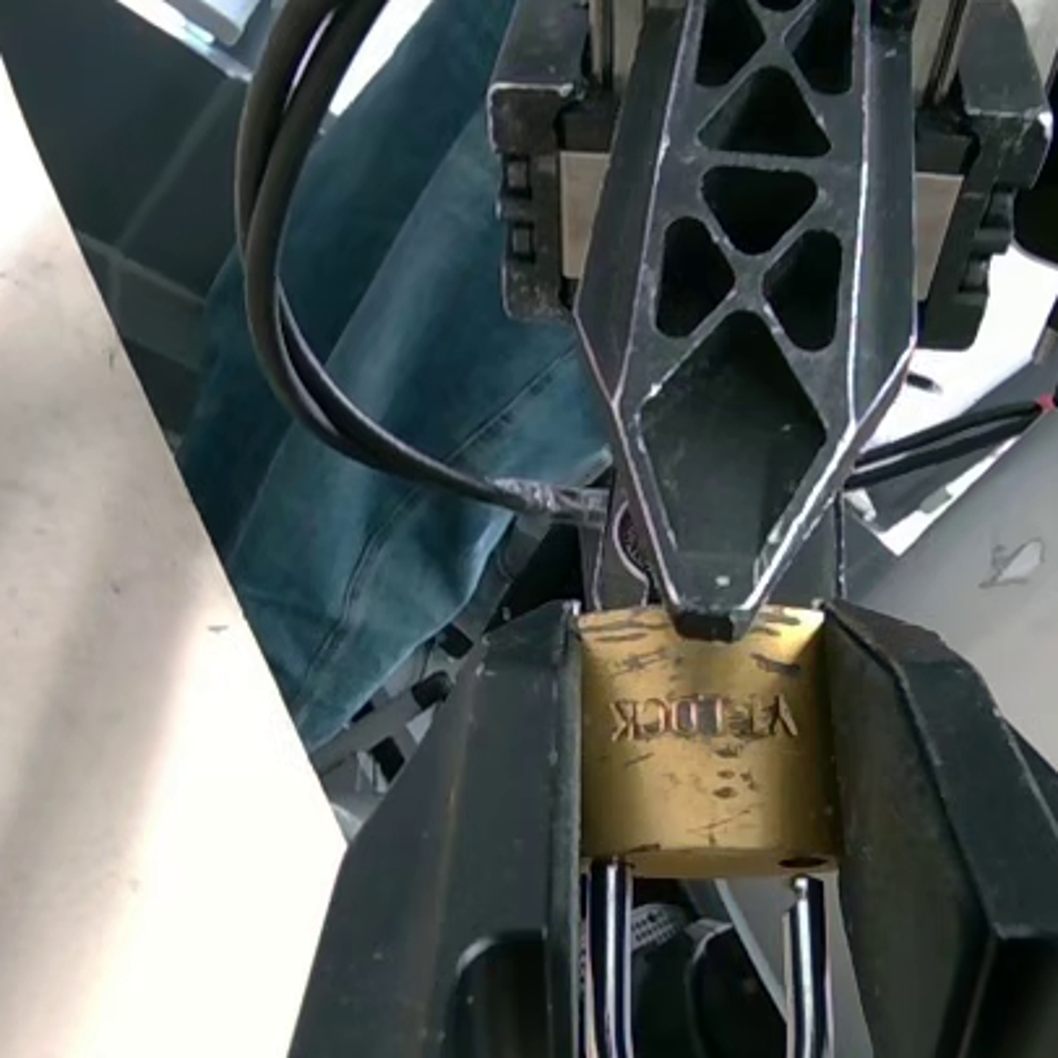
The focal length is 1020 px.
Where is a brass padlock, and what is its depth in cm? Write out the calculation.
Location: (710, 757)
Opposite edges: (707, 641), (710, 876)
Span in the image = sqrt((710 - 707)^2 + (876 - 641)^2) = 235 px
Physical span ≈ 2.1 cm
Distance from the camera = focal length * physical span / span in the image = 1020 * 2.1 / 235 = 9.1 cm
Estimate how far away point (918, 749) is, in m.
0.072
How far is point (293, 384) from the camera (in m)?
0.183
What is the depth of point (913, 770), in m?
0.071
